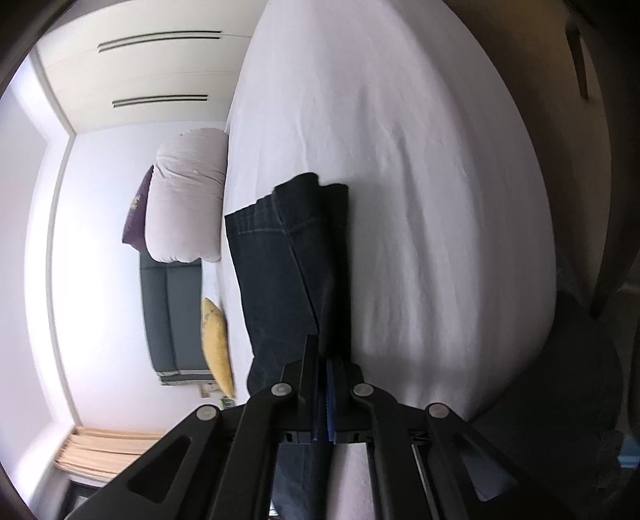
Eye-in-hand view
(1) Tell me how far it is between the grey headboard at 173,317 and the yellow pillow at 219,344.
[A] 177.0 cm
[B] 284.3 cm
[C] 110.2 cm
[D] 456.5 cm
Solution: [C]
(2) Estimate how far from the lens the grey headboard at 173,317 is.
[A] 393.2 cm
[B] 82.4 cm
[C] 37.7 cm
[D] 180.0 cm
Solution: [D]
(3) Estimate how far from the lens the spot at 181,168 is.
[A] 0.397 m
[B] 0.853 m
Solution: [B]
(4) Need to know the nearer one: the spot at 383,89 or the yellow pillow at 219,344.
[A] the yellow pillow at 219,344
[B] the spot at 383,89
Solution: [B]
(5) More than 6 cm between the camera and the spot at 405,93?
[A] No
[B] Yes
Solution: [B]
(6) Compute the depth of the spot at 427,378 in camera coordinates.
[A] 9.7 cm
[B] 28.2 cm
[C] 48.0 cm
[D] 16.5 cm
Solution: [A]
